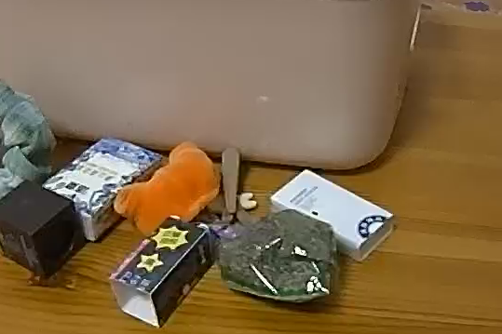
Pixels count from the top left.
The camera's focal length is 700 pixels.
Query: Sweeping your eyes across from the left edge, would the star-printed box at (164, 272) be seen after or before the midpoint?
Result: before
Query: Suppose you stand behind the camera facing the same way. Which shoulder, left or right, is the blue-and-white patterned box at (101, 173) closer to?
Result: left
Query: Mirror this picture across its vertical midline: is the orange toy now right or left of centre?
Result: right
Query: To approach the orange toy from the side facing the green pouch, do I come in from the left or right, in the camera view?
Result: right
